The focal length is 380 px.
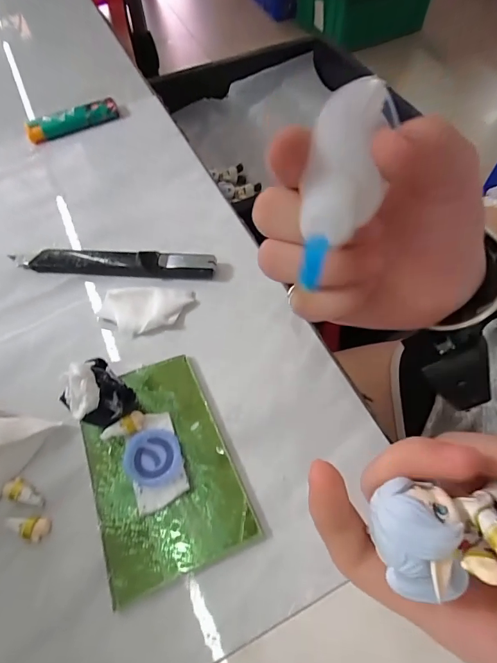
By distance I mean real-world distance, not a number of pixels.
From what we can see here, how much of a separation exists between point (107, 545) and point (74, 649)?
0.130 ft

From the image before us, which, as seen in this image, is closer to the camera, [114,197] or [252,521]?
[252,521]

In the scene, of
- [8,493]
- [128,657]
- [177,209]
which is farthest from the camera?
[177,209]

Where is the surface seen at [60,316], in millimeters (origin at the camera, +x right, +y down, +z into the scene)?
(-117, -9, 239)

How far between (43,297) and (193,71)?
1.612 feet

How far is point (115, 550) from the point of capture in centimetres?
17.3

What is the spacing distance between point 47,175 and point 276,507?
11.60 inches

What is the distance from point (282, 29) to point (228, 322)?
96.55 inches

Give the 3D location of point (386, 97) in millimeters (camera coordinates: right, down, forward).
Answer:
(46, -78, 128)

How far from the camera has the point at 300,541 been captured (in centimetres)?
17.5

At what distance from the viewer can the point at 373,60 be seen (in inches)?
65.35

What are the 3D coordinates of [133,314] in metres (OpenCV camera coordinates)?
(-0.070, -0.010, 0.234)

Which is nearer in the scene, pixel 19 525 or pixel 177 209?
pixel 19 525

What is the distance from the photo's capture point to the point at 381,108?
0.416 ft

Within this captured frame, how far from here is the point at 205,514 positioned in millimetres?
179

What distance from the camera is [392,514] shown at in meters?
0.116

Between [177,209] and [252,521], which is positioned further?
[177,209]

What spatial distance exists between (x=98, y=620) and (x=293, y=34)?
2491 mm

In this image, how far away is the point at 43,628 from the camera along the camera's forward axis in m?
0.166

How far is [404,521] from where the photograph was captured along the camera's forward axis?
0.372ft

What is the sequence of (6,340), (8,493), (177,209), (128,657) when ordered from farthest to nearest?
(177,209) → (6,340) → (8,493) → (128,657)

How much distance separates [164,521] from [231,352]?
0.096 meters

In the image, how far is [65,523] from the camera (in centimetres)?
18.3
